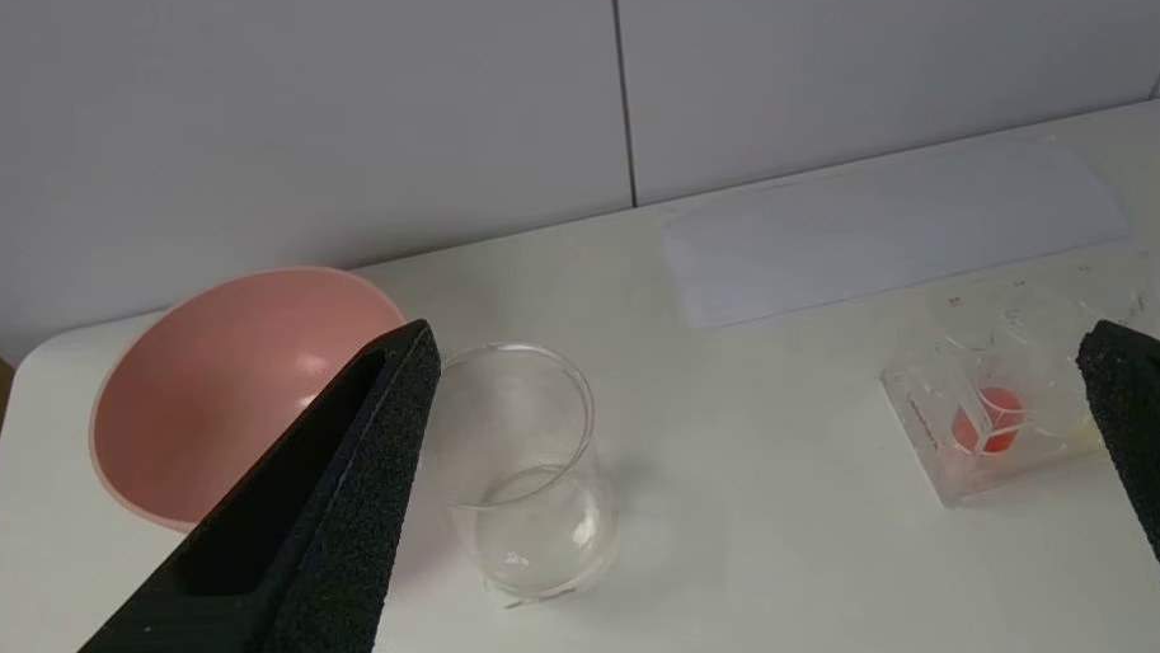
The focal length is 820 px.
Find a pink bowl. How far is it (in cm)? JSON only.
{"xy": [224, 370], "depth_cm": 43.8}
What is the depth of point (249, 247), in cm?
49.2
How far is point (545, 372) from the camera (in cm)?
36.5
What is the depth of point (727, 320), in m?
0.496
